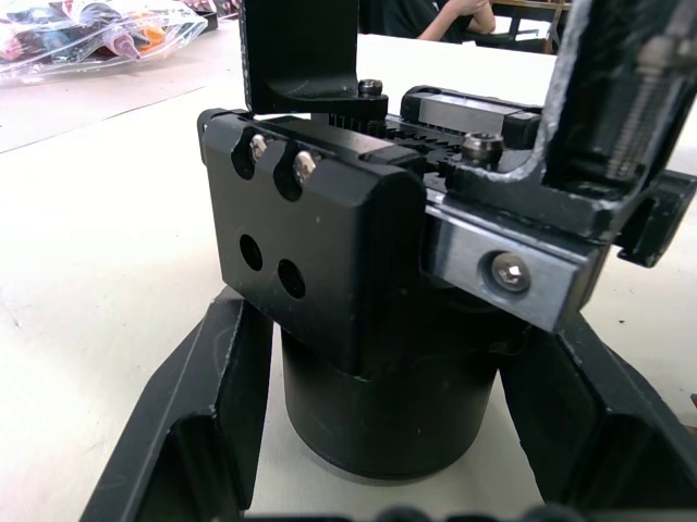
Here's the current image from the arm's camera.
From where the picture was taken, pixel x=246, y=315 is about 2.9 in away.
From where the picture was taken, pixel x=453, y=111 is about 3.1 in away.
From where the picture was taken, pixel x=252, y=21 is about 2.8 in away.
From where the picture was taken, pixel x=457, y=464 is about 3.6 in away.
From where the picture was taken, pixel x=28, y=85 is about 12.4 in away.
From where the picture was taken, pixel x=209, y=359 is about 2.6 in away.
